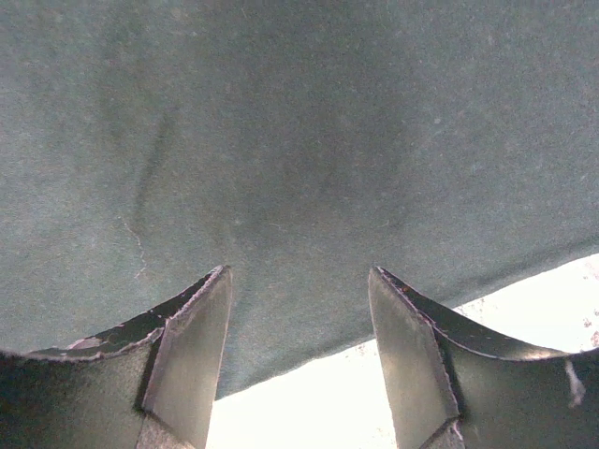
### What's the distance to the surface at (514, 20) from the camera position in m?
0.128 m

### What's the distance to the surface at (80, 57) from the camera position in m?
0.131 m

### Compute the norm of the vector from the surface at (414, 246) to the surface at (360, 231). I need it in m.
0.027 m

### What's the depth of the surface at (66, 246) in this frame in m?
0.165 m

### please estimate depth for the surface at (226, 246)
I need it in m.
0.167 m

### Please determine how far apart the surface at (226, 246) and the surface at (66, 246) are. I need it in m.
0.072 m

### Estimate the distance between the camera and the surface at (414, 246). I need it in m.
0.170 m

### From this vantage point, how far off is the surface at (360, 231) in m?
0.165 m

